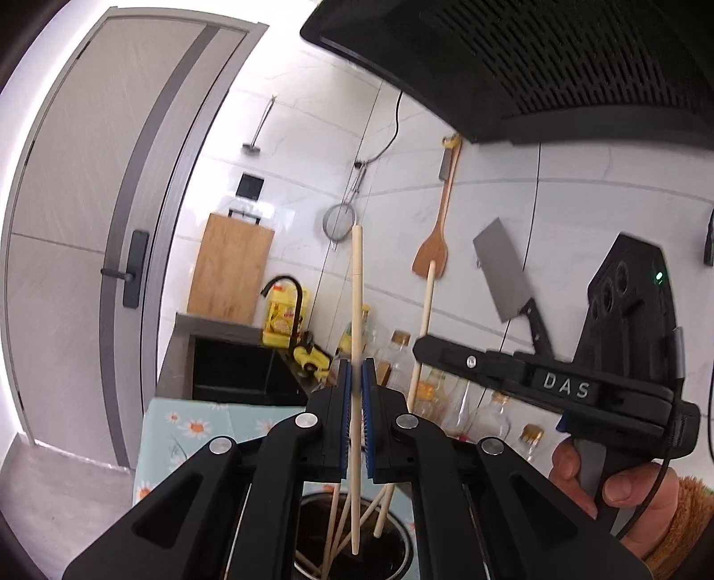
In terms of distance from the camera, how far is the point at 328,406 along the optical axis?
0.088 m

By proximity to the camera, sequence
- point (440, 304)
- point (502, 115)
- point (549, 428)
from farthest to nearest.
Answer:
point (440, 304)
point (502, 115)
point (549, 428)

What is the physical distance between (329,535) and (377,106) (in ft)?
4.399

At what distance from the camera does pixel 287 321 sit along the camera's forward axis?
989 millimetres

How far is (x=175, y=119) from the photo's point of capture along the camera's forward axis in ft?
2.222

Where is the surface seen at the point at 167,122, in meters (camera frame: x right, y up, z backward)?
(-0.697, 0.642, -0.666)

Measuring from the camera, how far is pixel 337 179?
1.038 meters

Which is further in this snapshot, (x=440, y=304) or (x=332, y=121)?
(x=332, y=121)

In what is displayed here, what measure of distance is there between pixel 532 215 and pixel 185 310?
107.2 centimetres

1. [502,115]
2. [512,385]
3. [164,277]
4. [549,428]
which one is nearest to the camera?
[512,385]

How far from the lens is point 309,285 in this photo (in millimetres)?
1096

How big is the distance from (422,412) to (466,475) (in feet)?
1.351

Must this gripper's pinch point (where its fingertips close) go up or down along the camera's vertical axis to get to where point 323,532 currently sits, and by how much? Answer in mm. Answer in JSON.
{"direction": "down", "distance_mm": 176}

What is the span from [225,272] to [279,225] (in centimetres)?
26.3

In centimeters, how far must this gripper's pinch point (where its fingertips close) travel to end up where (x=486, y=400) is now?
36.8

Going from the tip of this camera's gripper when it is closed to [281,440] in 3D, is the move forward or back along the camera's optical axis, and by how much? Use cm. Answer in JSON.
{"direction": "back", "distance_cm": 6.1}

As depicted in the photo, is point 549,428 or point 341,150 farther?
point 341,150

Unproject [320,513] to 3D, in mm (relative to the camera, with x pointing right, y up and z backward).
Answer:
(-33, -184, -183)

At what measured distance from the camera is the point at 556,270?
1.202 ft

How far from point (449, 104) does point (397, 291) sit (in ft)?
1.524

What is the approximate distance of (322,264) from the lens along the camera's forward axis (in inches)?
43.32

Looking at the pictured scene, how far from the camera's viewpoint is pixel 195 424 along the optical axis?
0.415 metres

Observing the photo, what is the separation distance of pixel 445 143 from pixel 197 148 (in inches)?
32.28

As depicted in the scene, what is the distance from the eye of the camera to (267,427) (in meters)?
0.498

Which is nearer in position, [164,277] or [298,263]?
[164,277]

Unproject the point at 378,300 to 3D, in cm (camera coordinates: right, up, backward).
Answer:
(5.5, -0.3, -76.1)

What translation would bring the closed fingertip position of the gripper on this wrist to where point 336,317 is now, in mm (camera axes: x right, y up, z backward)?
(-75, -28, -808)
